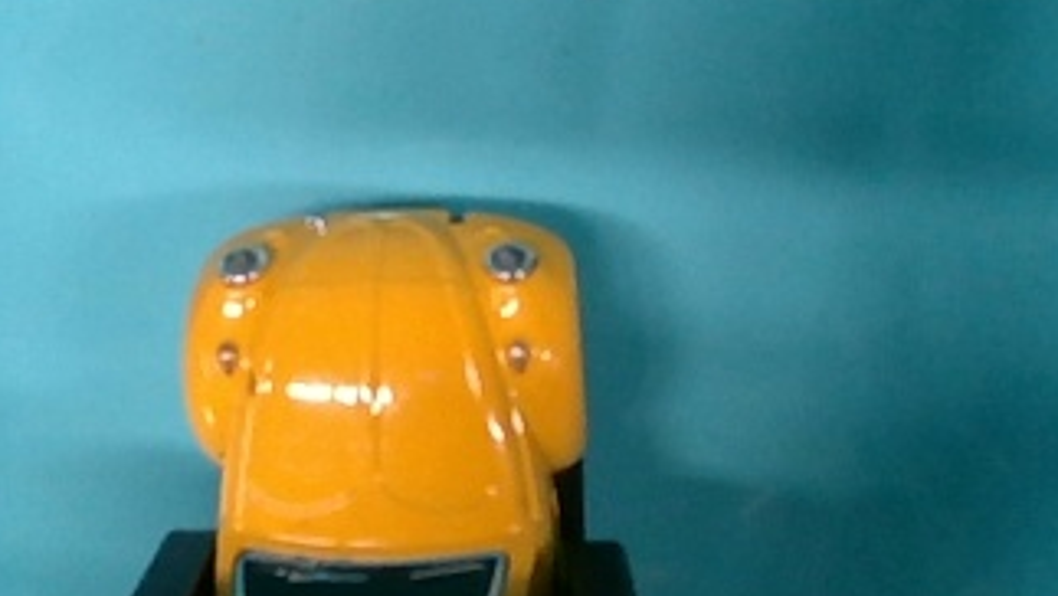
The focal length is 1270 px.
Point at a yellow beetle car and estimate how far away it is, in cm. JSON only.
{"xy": [384, 365], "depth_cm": 14.5}
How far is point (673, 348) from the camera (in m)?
0.180
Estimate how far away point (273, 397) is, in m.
0.144
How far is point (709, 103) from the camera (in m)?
0.171
